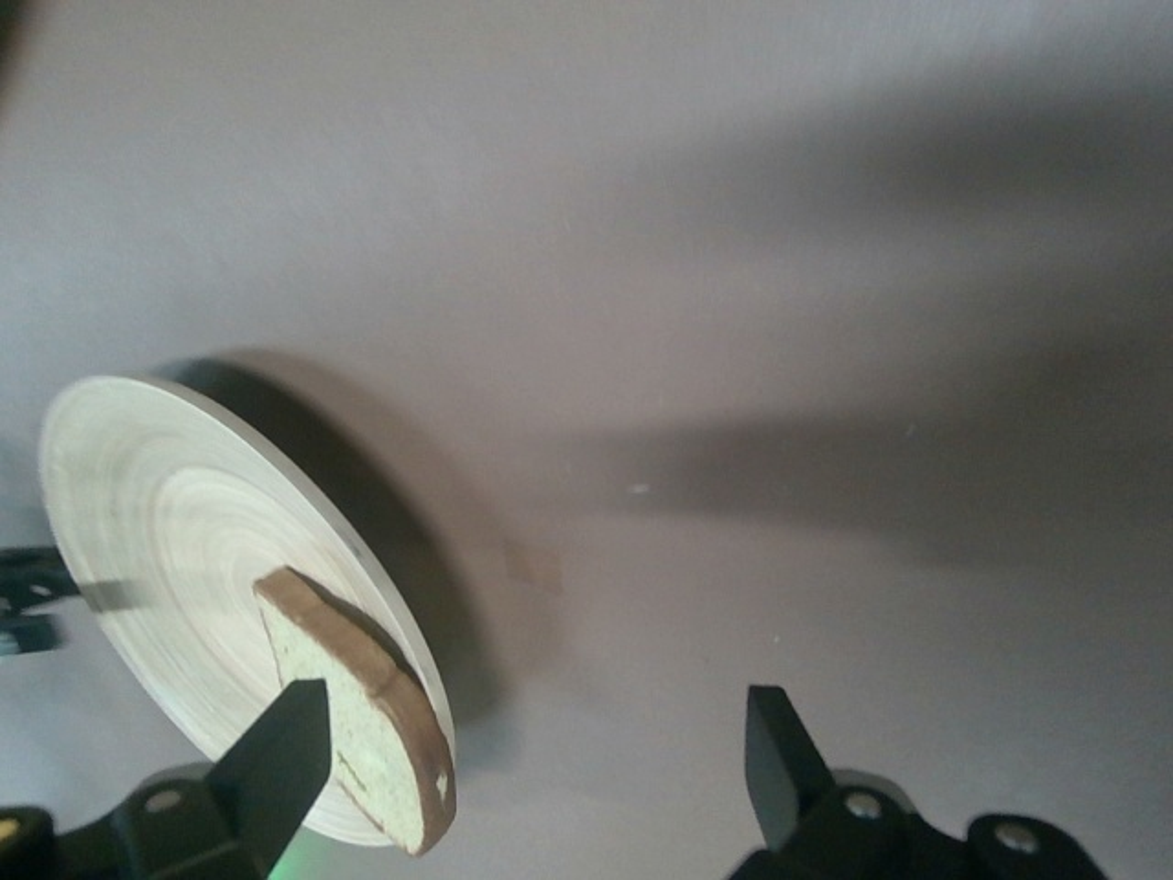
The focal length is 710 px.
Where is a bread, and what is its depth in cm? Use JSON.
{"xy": [393, 759], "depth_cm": 32.0}
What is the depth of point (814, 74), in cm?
18.0
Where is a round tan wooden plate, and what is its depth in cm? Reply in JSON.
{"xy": [173, 503], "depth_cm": 39.9}
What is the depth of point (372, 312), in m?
0.287
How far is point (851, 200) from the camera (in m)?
0.188
